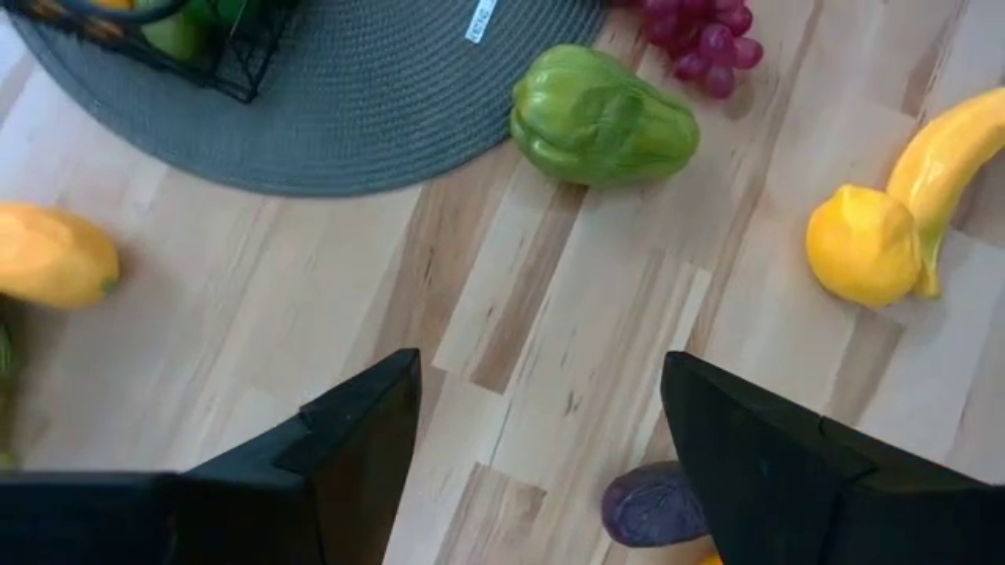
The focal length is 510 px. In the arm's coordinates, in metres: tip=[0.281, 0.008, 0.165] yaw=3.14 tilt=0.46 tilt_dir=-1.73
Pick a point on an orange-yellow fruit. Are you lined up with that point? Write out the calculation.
Orange-yellow fruit: at (864, 251)
Spot straight below the gripper: (501, 354)
Offset right in the picture ~ 0.190 m
Offset up in the picture ~ 0.053 m
Picture right, in the arm's axes = (cos(yaw), sin(yaw)) = (cos(3.14), sin(3.14)) = (-1.000, 0.002)
Picture up, in the arm's axes = (-sin(yaw), cos(yaw)) = (-0.002, -1.000)
Move = offset right * picture right + offset up * picture up = 0.190 * (-1.000, 0.002) + 0.053 * (-0.002, -1.000) = (-0.190, -0.053) m
Target = tip + move = (0.281, 0.008) + (-0.190, -0.053) = (0.091, -0.045) m
Length of the move = sqrt((-0.190)**2 + (-0.053)**2) = 0.197 m
Lined up (within 0.02 m)? 0.197 >= 0.02, so no
